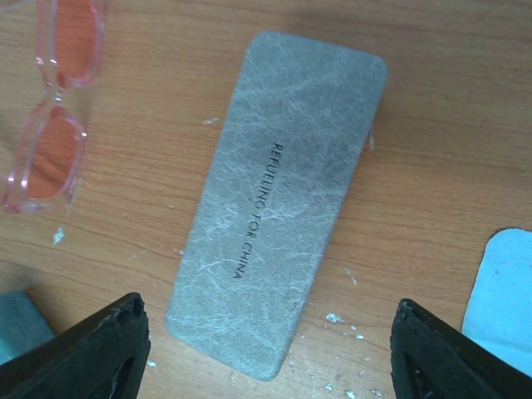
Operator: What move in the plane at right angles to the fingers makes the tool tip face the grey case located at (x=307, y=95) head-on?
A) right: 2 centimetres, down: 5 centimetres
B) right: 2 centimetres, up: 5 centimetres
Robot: B
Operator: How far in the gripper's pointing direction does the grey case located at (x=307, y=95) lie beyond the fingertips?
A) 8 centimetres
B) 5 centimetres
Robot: A
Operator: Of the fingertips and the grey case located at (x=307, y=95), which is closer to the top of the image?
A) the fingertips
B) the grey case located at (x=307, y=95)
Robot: B
